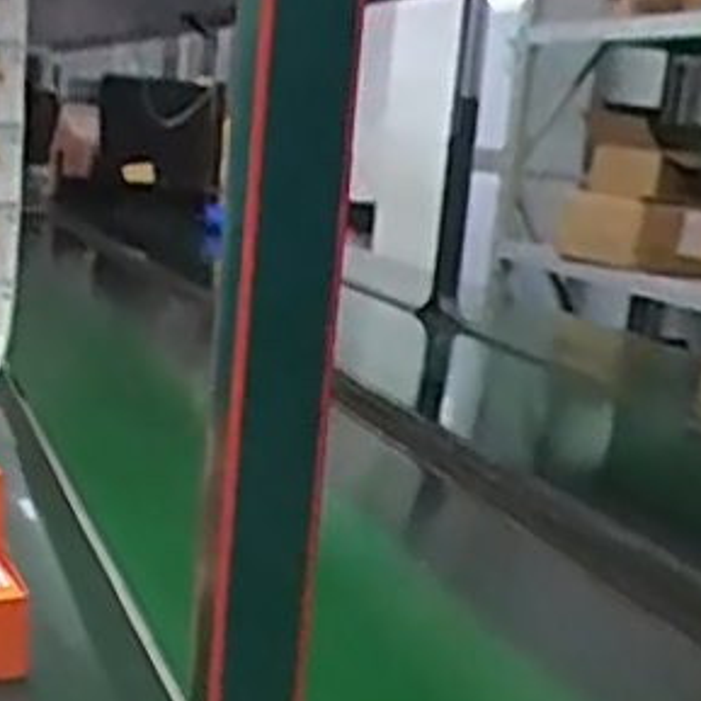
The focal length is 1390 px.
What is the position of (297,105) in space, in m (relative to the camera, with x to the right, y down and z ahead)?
(-0.022, -0.100, 0.581)

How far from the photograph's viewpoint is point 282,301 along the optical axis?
595mm

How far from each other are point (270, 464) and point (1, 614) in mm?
331

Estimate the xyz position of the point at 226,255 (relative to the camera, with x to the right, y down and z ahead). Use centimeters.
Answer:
(-5.3, -4.0, 60.1)

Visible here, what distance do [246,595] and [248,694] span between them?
0.05m

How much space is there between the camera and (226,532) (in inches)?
24.20

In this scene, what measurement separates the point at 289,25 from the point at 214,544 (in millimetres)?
226

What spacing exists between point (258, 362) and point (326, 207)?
0.239 feet

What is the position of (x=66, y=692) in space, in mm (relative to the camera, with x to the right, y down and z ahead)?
(-201, 241, 962)

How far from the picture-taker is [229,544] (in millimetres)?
616

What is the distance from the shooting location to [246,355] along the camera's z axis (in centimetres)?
59.6

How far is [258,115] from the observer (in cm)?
58.9

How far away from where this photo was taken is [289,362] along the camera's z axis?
0.61m

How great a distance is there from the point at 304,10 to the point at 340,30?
0.02m

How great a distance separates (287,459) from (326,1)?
0.20m

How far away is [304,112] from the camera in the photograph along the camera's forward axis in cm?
58.2

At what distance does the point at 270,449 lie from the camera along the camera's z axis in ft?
2.03

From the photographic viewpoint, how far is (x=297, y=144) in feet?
1.92
